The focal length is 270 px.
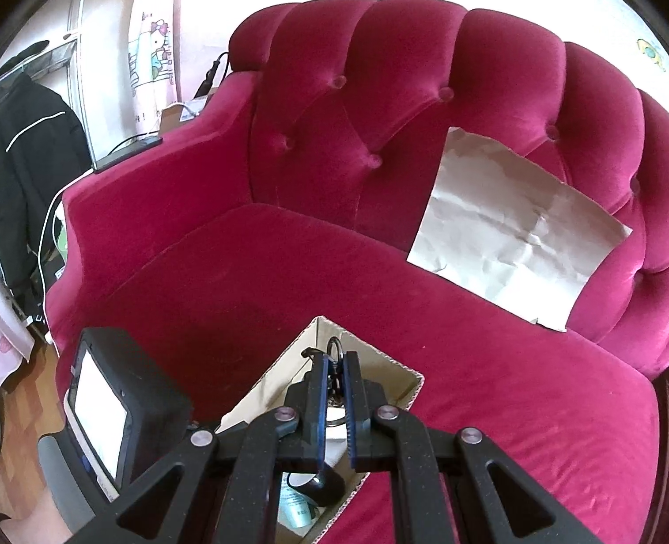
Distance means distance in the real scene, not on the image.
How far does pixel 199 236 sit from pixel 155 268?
0.357ft

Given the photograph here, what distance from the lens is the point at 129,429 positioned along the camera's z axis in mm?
73

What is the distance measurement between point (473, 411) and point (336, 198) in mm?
415

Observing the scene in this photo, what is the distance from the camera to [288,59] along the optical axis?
41.6 cm

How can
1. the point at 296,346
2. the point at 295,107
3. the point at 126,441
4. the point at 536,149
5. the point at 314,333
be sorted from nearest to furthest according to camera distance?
the point at 126,441, the point at 296,346, the point at 314,333, the point at 536,149, the point at 295,107

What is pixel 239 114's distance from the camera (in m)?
0.487

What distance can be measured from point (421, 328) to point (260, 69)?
0.605 m

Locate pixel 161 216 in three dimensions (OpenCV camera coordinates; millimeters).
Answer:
(-319, -107, 425)

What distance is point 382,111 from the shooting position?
38.5 centimetres

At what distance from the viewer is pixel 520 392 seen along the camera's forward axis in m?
0.266

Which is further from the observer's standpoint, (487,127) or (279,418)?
(487,127)

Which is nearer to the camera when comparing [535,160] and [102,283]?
[535,160]

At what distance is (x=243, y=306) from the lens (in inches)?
14.15

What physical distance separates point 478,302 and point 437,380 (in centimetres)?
15.4

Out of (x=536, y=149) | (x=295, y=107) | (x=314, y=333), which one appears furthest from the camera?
(x=295, y=107)

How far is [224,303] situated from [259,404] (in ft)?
0.582

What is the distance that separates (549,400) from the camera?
250 mm

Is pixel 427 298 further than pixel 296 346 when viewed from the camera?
Yes

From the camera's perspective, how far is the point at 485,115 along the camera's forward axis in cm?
31.2

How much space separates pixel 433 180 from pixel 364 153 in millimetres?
130

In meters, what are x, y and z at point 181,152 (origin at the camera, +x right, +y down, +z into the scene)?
(-0.283, -0.227, 0.414)

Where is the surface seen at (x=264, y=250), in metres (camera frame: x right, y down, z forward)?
(-0.119, -0.037, 0.450)

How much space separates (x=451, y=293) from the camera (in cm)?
38.6
